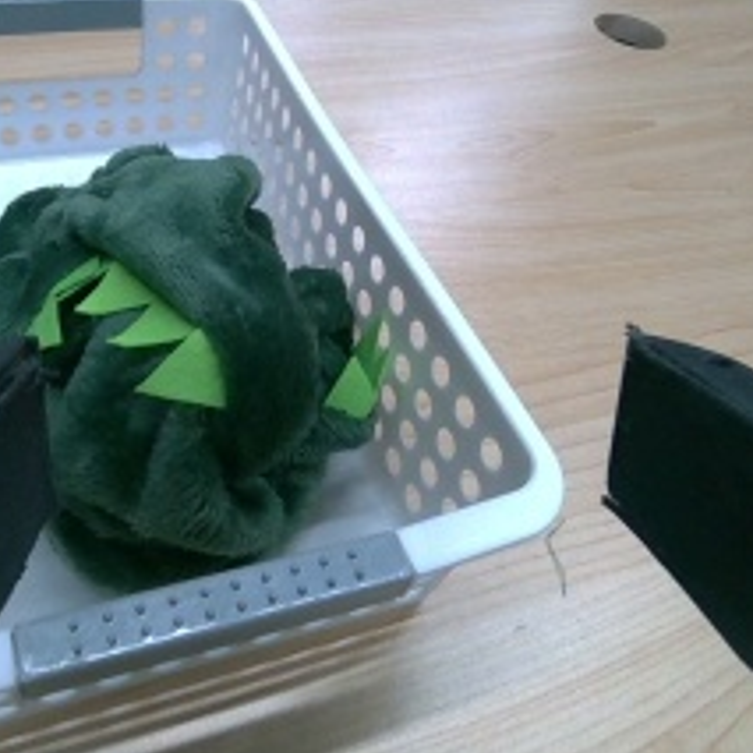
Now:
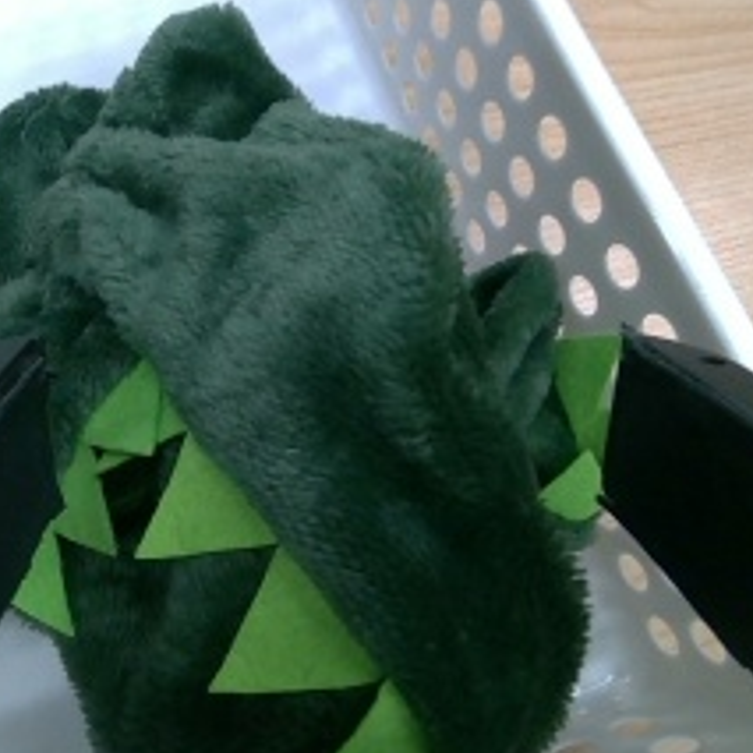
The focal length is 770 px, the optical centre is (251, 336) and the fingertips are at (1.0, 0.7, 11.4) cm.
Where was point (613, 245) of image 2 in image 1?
[392, 288]
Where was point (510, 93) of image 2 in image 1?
[335, 217]
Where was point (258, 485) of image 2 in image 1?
[146, 253]
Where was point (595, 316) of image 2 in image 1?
[374, 315]
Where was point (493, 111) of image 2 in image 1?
[316, 215]
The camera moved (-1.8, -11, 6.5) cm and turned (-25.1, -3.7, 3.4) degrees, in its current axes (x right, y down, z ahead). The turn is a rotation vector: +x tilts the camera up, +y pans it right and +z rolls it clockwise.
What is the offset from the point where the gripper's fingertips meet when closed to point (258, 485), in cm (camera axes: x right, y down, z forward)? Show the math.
Same point in image 1: (146, 253)
Lens distortion: small
Without the rotation = (146, 253) rotated by (25.1, 3.7, -3.4) degrees = (168, -122)
Shift in y = -122 - 485 = -607 px
Pixels from centre = -122 - 336 = -458 px
Depth = (focal length * move down - pixels from centre * move ahead) / shift = (770 * (-11) - (-458) * 6.5) / (-607) = (-8470 - (-2977)) / (-607) = -5493 / (-607) = 9.0 cm
Right of the camera = (x - centre x) * depth / focal length = (258 - 251) * 9.0 / 770 = 0.1 cm
Down from the camera = (y - centre y) * depth / focal length = (485 - 336) * 9.0 / 770 = 1.7 cm
Offset = (right, down, depth) - fingertips = (0.1, 1.7, 9.0) - (1.0, 0.7, 11.4) = (-0.9, 1.0, -2.4) cm
Between the fingers? maybe
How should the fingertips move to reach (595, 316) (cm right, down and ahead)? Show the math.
Same point in image 1: (374, 315)
Lens distortion: small
Without the rotation = (374, 315) rotated by (25.1, 3.7, -3.4) degrees = (432, -64)
Shift in y = -64 - 316 = -380 px
Pixels from centre = -64 - 336 = -400 px
Depth = (focal length * move down - pixels from centre * move ahead) / shift = (770 * (-11) - (-400) * 6.5) / (-380) = (-8470 - (-2600)) / (-380) = -5870 / (-380) = 15.4 cm
Right of the camera = (x - centre x) * depth / focal length = (595 - 251) * 15.4 / 770 = 6.9 cm
Down from the camera = (y - centre y) * depth / focal length = (316 - 336) * 15.4 / 770 = -0.4 cm
Offset = (right, down, depth) - fingertips = (6.9, -0.4, 15.4) - (1.0, 0.7, 11.4) = (5.9, -1.1, 4.0) cm
Between the fingers? no
